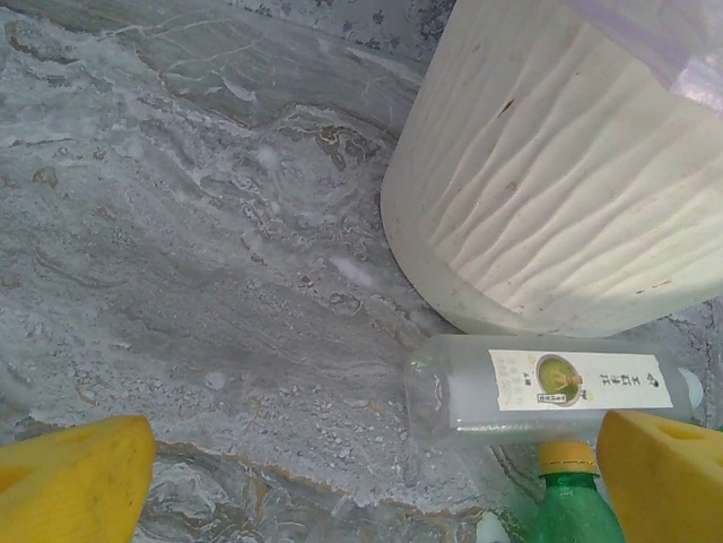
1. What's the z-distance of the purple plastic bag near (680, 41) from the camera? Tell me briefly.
Estimated at 127 millimeters.
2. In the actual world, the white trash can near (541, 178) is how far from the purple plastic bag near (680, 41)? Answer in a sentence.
It comes to 73 millimeters.
